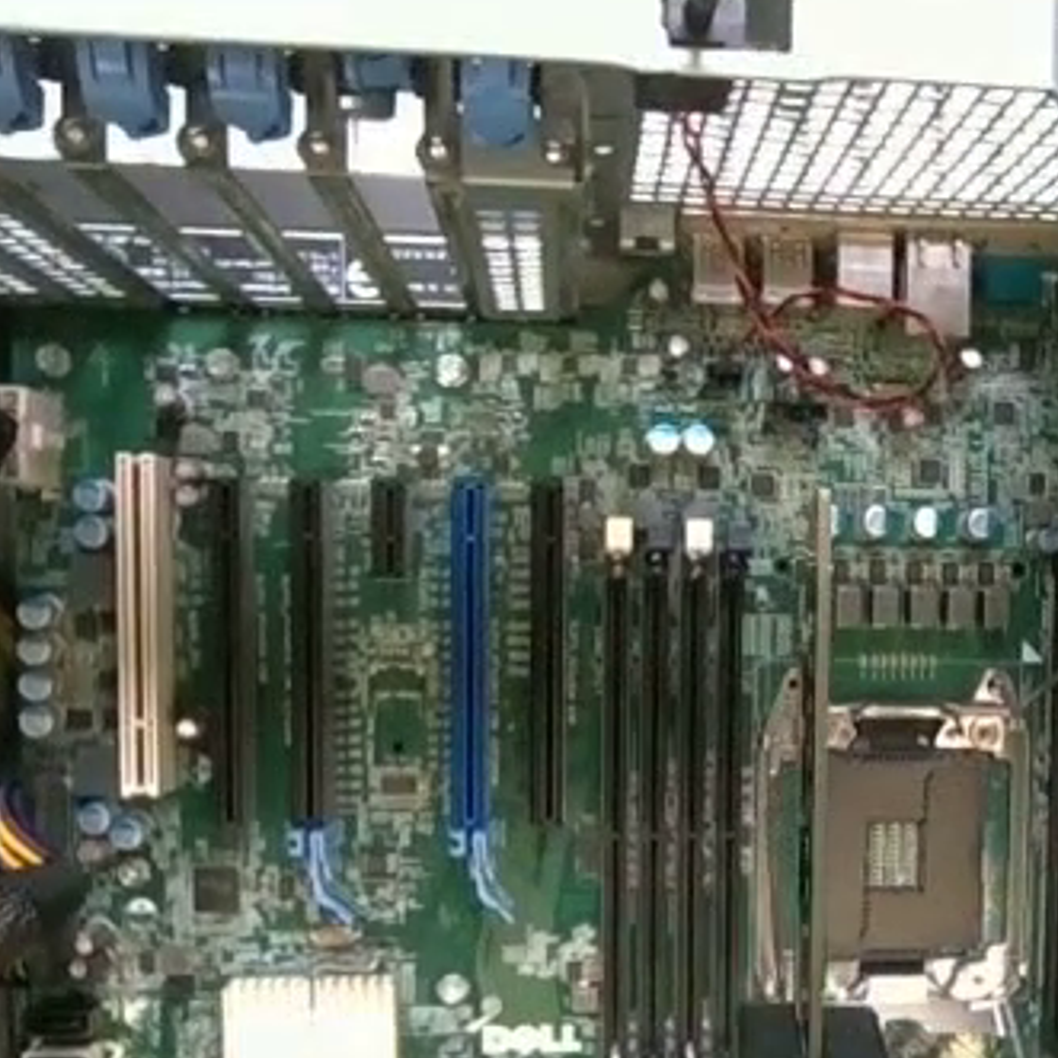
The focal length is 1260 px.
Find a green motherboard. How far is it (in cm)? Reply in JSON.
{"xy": [644, 701], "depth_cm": 33.9}
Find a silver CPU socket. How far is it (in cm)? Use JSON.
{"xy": [906, 845], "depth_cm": 35.3}
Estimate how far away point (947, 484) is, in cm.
34.7
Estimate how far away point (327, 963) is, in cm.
33.7
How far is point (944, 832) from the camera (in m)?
0.35
